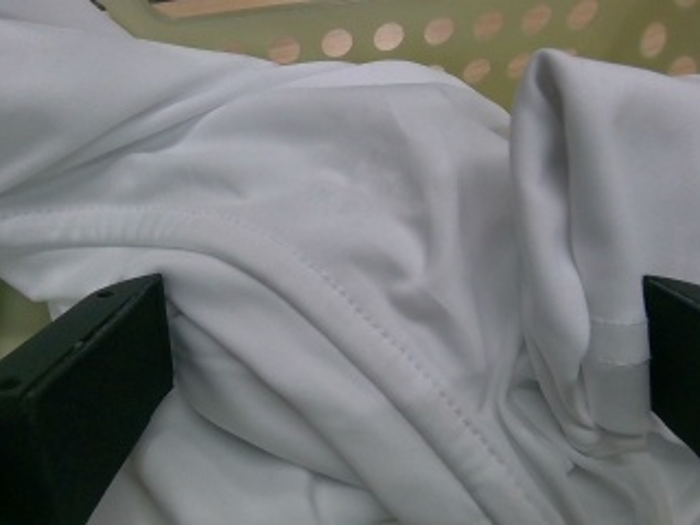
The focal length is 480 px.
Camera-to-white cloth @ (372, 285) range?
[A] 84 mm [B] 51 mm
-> [A]
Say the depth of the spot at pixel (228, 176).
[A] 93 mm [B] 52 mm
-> [A]
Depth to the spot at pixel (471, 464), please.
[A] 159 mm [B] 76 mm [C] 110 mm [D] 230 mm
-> [B]
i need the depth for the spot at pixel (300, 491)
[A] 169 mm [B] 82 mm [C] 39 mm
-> [B]
